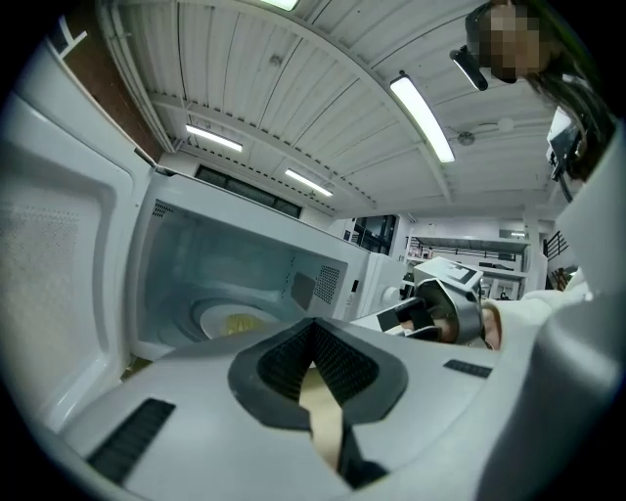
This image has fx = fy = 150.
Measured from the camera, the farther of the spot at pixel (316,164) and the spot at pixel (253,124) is the spot at pixel (316,164).
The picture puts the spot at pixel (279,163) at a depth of 3.33 m.
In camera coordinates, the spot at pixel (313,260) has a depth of 0.36 m.
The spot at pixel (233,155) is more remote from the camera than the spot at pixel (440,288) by 3.16 m.
